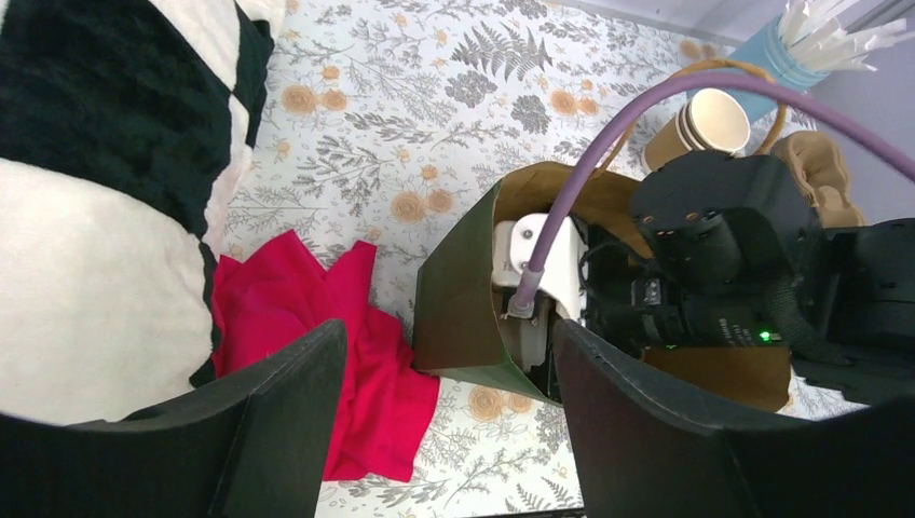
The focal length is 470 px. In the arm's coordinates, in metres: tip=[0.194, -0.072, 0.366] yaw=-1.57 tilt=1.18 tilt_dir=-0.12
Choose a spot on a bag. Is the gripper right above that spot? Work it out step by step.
Bag: at (459, 344)
Where the gripper would land: (356, 378)
Error right in the picture ~ 0.057 m
Error up in the picture ~ 0.016 m
Picture right, in the arm's axes = (cos(yaw), sin(yaw)) = (cos(-1.57), sin(-1.57)) = (0.001, -1.000)
Picture up, in the arm's axes = (-sin(yaw), cos(yaw)) = (1.000, 0.001)
Move = error right * picture right + error up * picture up = 0.057 * (0.001, -1.000) + 0.016 * (1.000, 0.001) = (0.016, -0.057) m
New position = tip + move = (0.194, -0.072) + (0.016, -0.057) = (0.210, -0.129) m
Length of the move = sqrt(0.016**2 + (-0.057)**2) = 0.059 m
Lined up (within 0.02 m)? 0.059 >= 0.02, so no
